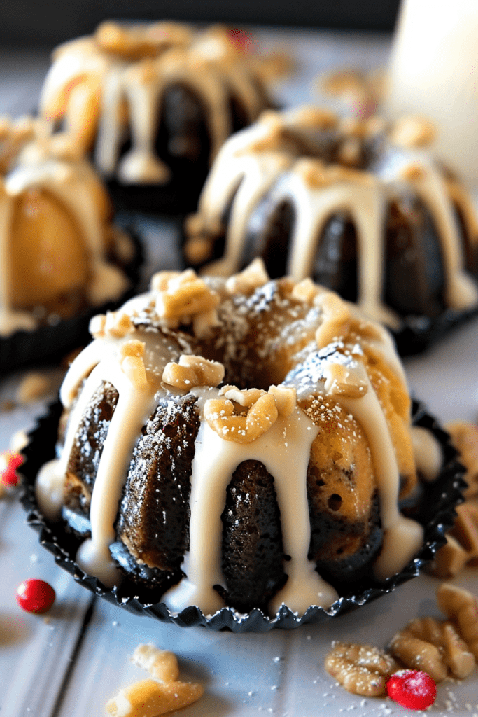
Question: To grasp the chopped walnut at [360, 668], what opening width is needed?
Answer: Approximately 1.2 cm.

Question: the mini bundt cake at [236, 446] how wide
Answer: Approximately 9.4 cm.

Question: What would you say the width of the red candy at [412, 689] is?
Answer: Approximately 1.2 cm.

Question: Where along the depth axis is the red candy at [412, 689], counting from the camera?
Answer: Approximately 30.9 cm.

